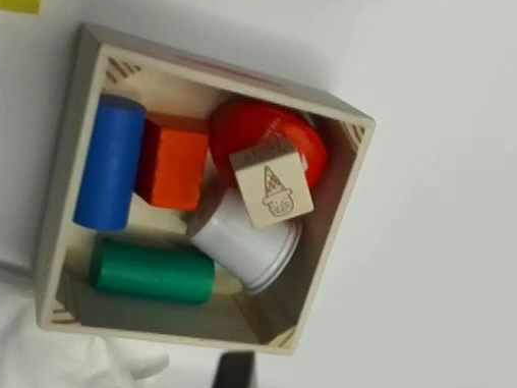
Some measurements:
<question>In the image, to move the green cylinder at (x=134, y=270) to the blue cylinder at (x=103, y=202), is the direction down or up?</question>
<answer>Up</answer>
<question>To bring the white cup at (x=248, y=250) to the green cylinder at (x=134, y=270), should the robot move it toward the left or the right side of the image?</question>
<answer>Left</answer>
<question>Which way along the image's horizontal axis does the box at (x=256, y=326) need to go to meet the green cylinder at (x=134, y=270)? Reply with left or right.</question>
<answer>Left</answer>
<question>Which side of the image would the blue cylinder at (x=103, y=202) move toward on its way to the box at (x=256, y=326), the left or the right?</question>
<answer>Right</answer>
